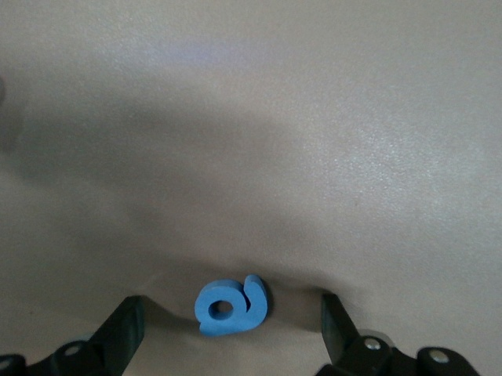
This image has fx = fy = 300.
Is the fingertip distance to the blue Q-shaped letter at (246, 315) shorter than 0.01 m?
No.
